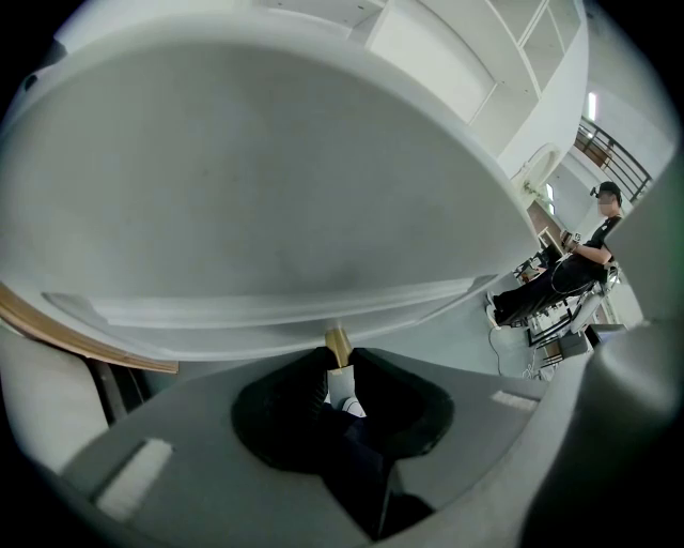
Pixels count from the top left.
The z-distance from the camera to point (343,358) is 10.0 centimetres.
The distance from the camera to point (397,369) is 6.5 centimetres.
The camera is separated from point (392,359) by 7.5 centimetres.
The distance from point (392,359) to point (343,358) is 3.7 centimetres.
